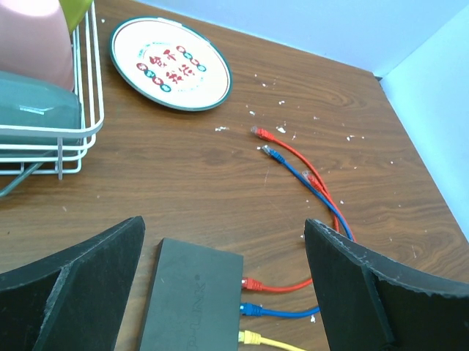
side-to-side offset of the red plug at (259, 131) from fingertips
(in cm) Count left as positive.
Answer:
-4.5
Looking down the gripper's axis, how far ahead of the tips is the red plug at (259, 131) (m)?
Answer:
0.301
